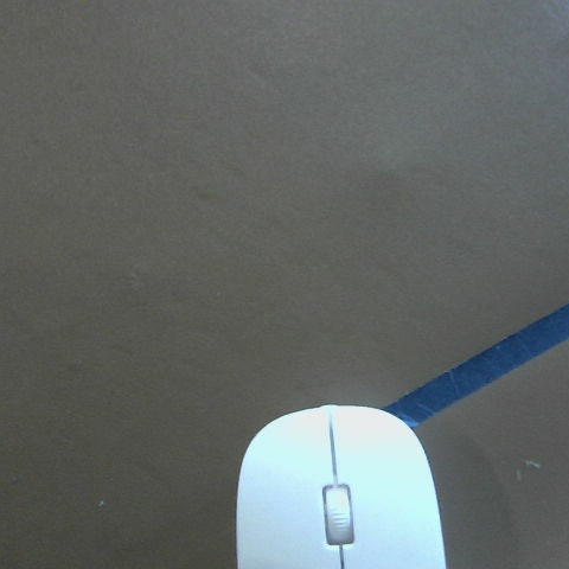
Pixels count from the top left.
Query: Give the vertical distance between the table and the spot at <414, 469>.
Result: Its height is 0.019 metres.
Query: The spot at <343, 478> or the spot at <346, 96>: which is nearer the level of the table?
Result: The spot at <346, 96> is lower.
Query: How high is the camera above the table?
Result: The camera is at 0.173 metres.
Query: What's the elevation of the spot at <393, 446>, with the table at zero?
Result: It's 0.018 metres up.
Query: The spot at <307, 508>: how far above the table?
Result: It's 0.022 metres up.
